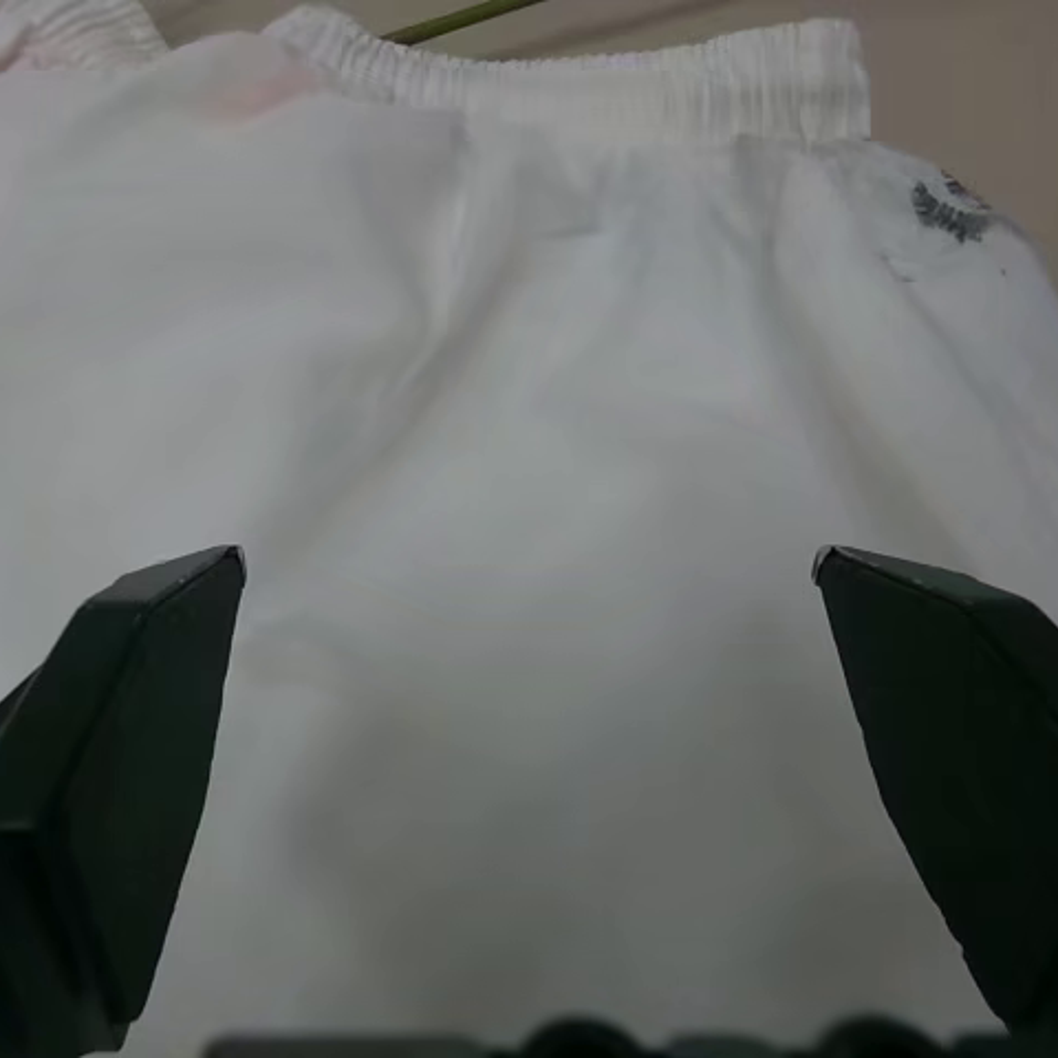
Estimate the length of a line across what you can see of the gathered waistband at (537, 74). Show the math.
Physical size ≈ 12.7 cm
Opposite edges: (328, 69), (868, 83)
Apparent size = sqrt((868 - 328)^2 + (83 - 69)^2) = 540 px
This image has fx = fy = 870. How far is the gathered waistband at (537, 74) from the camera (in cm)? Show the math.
Depth = focal length * physical size / apparent size = 870 * 12.7 / 540 = 20.5 cm
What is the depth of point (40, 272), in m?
0.173
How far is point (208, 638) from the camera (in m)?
0.089
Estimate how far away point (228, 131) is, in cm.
19.9
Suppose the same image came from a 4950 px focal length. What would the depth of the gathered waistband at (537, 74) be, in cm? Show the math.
Depth = focal length * physical size / apparent size = 4950 * 12.7 / 540 = 116.4 cm
